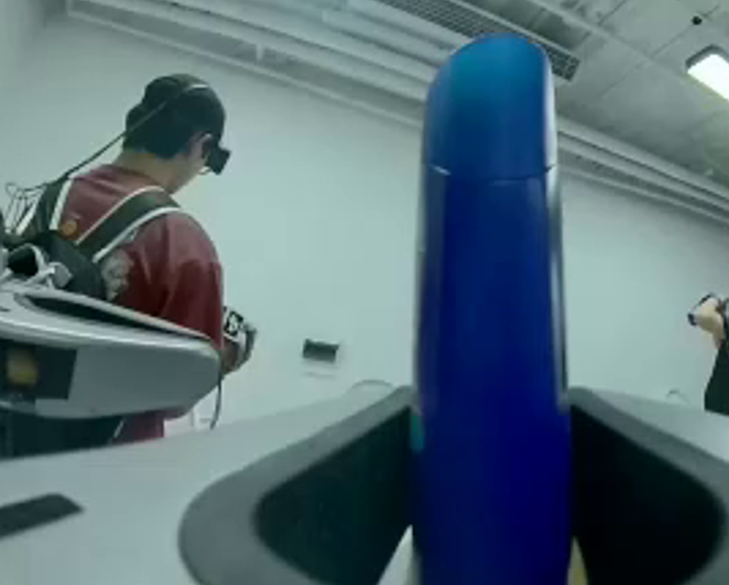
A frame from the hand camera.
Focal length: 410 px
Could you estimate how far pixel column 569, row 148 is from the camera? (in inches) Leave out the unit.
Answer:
93.0
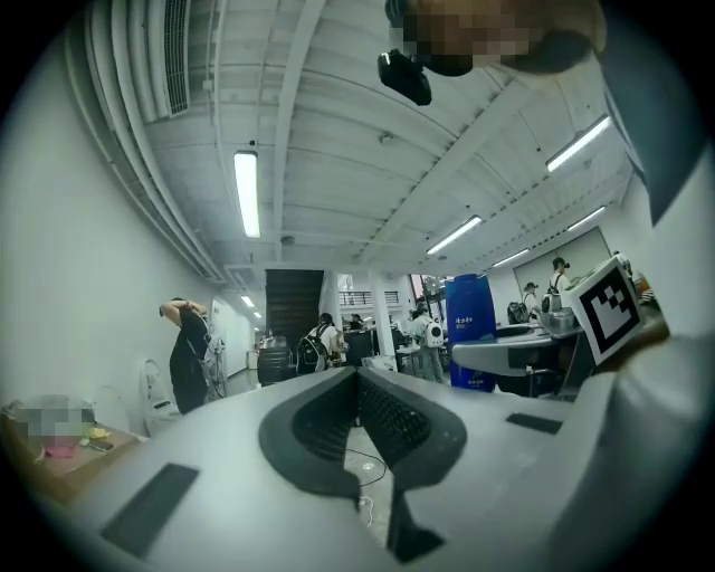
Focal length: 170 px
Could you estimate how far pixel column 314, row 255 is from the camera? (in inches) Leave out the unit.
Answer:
135.5
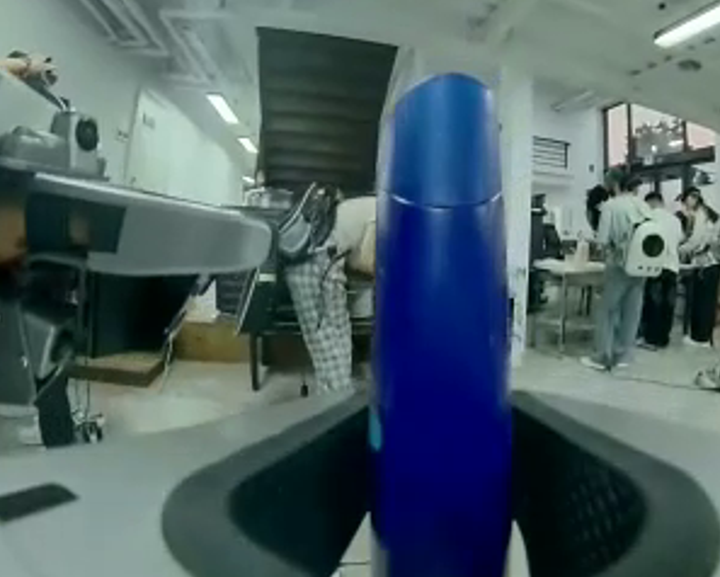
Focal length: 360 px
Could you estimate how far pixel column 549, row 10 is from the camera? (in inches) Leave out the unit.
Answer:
86.5
